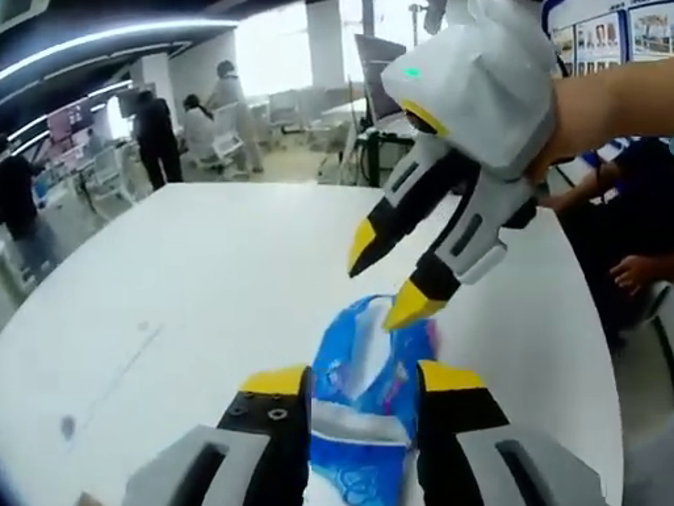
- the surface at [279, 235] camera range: 48 centimetres
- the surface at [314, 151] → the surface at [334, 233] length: 212 centimetres
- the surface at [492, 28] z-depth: 7 centimetres
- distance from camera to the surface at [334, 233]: 46 centimetres
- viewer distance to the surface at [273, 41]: 385 centimetres
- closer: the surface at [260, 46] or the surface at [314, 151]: the surface at [314, 151]
